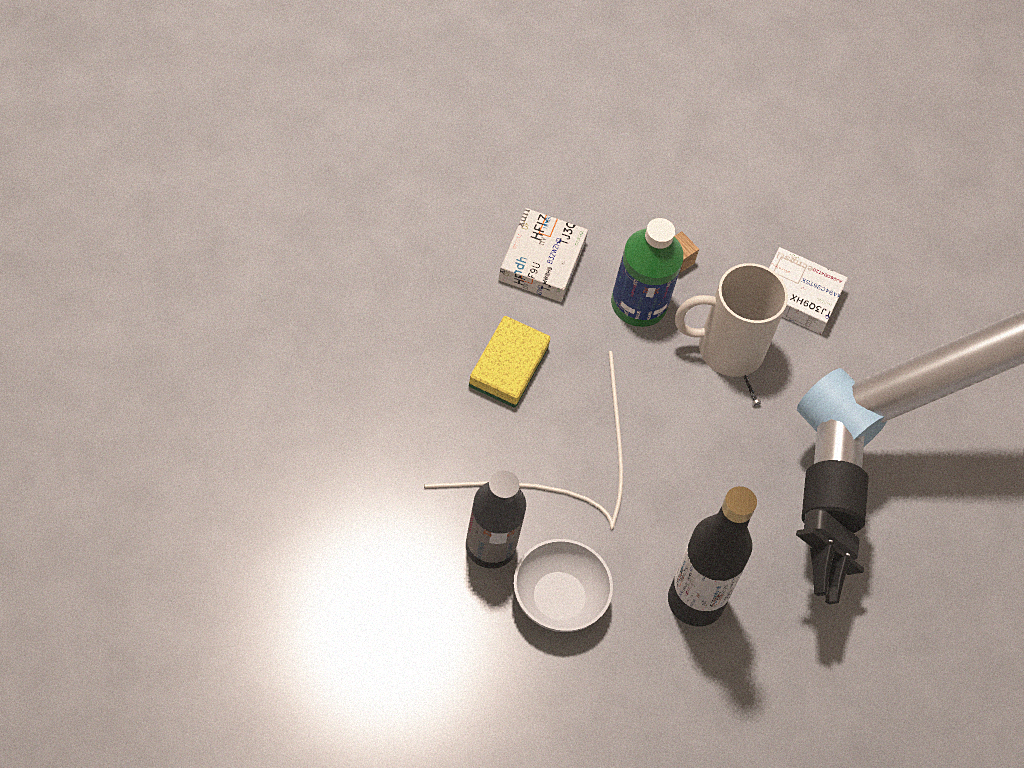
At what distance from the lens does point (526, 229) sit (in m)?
2.27

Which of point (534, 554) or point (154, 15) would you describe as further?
point (154, 15)

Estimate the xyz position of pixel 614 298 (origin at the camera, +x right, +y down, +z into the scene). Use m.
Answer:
(0.113, -0.095, 2.242)

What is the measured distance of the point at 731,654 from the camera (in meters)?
2.06

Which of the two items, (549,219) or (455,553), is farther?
(549,219)

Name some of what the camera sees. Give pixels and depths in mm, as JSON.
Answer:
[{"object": "bottle", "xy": [647, 274], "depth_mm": 2160}]

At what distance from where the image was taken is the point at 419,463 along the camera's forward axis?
84.10 inches

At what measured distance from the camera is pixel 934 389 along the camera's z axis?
2069 millimetres

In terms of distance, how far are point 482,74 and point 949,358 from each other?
0.68 m

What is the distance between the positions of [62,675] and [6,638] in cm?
6.9

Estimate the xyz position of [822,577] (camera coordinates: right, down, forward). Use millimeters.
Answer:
(308, 192, 2011)

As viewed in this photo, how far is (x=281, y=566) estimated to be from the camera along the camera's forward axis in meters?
2.06

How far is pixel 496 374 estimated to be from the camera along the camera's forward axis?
7.123 ft

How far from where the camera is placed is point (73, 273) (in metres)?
2.21

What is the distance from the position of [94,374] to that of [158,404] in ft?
0.25

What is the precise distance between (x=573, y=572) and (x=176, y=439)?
43.8 cm

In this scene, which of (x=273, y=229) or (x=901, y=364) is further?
(x=273, y=229)

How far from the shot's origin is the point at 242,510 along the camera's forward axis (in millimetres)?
2088
